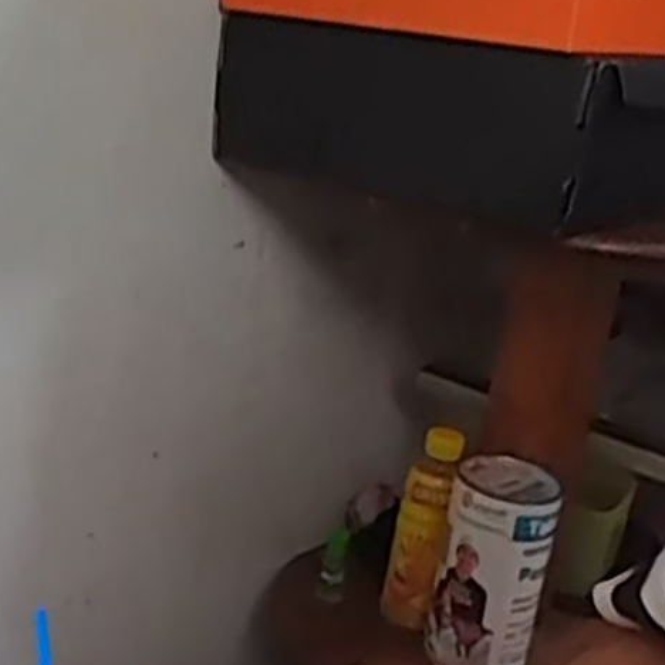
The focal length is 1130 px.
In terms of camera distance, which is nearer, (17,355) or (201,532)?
(17,355)

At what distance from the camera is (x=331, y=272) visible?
1.06m

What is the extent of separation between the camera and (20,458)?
32.44 inches

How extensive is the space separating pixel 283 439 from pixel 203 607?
0.567ft

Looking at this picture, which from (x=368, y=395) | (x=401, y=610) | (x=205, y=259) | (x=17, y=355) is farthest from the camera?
(x=368, y=395)

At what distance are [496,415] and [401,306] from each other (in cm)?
18.3

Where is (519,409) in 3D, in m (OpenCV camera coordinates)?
(0.163, 0.068, 1.004)

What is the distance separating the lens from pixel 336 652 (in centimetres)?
94.7

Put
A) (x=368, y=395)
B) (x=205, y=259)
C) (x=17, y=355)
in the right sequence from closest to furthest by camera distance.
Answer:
1. (x=17, y=355)
2. (x=205, y=259)
3. (x=368, y=395)

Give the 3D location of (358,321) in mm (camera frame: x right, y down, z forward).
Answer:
(25, -10, 1101)

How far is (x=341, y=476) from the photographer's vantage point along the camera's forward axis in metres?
1.15

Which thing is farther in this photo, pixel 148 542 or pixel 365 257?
pixel 365 257

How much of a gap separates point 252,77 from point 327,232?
0.22 metres

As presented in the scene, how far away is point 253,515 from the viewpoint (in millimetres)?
1068

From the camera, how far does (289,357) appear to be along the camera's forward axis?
1.04 metres

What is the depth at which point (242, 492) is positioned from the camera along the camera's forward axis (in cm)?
104.6

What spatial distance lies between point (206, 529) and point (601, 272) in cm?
41.5

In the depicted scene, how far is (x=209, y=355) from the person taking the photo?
960 mm

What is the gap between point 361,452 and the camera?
1.15m

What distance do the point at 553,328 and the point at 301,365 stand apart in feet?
0.76

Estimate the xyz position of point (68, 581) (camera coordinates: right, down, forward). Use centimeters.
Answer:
(-21.2, 20.0, 89.3)

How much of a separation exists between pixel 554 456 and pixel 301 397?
0.779ft

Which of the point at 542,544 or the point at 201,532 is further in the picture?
the point at 201,532
